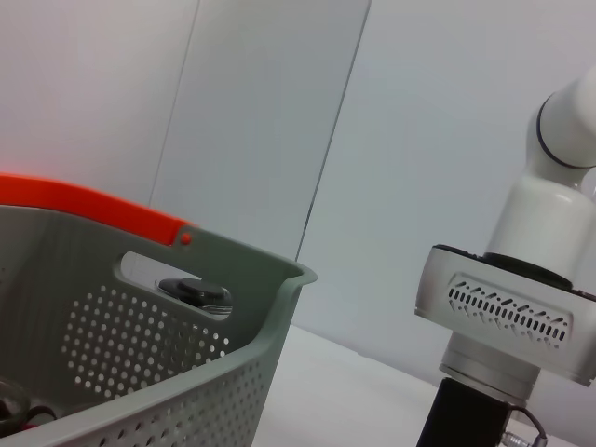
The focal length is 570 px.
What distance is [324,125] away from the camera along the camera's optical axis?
888 mm

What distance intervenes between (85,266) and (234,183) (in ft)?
0.92

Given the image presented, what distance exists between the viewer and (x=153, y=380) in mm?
453

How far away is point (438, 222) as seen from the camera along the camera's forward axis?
0.85 metres

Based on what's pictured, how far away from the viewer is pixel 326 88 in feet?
2.80

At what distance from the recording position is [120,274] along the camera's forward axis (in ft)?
1.54

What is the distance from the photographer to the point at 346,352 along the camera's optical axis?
2.862 feet

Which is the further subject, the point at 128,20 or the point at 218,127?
the point at 218,127

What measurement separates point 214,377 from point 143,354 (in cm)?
20.9

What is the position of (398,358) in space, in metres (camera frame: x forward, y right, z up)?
(0.883, 0.164, -0.206)

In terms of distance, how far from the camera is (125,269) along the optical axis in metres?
0.59

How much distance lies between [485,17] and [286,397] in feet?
1.95

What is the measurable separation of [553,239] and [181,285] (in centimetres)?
32.9

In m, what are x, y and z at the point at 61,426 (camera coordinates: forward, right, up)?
(0.191, -0.077, -0.067)

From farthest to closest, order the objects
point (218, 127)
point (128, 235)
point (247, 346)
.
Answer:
point (218, 127) → point (128, 235) → point (247, 346)

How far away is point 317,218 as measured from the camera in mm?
918

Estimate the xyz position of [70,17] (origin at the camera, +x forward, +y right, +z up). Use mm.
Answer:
(438, -169, 160)

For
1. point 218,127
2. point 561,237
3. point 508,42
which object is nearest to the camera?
point 561,237

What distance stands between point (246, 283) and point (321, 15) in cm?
49.2

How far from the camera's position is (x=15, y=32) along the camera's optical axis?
15.90 inches

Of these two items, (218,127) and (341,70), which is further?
(341,70)

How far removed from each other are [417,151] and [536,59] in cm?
20.2

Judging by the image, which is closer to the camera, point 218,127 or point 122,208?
point 122,208
